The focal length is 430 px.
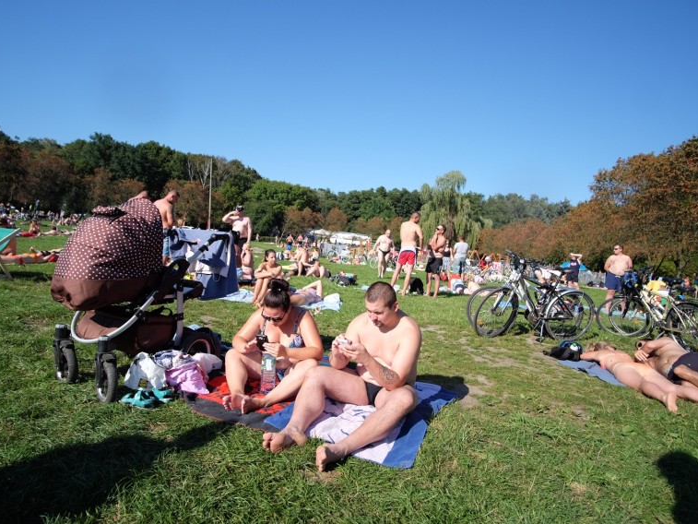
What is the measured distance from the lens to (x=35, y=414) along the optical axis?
3.07 meters

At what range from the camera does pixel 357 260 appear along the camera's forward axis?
29.7 meters

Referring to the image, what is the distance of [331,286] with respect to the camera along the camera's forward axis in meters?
13.2

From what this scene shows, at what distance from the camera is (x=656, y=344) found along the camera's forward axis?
5.40 m

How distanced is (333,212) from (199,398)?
230 ft

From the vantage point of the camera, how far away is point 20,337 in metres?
4.74

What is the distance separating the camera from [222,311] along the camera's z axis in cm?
768

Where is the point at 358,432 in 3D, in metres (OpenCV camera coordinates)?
(0.06, 1.15, 2.93)

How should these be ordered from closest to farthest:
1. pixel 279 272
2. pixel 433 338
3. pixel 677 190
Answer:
pixel 433 338 → pixel 279 272 → pixel 677 190

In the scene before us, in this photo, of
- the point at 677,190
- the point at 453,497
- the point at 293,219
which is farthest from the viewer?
the point at 293,219

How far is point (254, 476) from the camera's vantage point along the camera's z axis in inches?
101

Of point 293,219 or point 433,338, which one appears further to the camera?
point 293,219

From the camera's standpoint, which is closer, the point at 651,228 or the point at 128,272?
the point at 128,272

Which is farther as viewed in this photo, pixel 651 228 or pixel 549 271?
pixel 651 228

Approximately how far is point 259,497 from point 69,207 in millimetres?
57312

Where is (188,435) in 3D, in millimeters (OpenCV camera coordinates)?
(-1115, 1207, 2989)

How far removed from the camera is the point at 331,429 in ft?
10.4

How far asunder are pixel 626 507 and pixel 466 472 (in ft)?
3.10

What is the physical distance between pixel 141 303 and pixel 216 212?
202ft

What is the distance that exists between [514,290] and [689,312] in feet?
11.5

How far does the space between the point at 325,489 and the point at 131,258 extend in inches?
94.4

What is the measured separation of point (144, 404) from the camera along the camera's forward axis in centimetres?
337

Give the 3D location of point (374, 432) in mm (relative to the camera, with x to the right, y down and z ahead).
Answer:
(176, 1168, 2971)
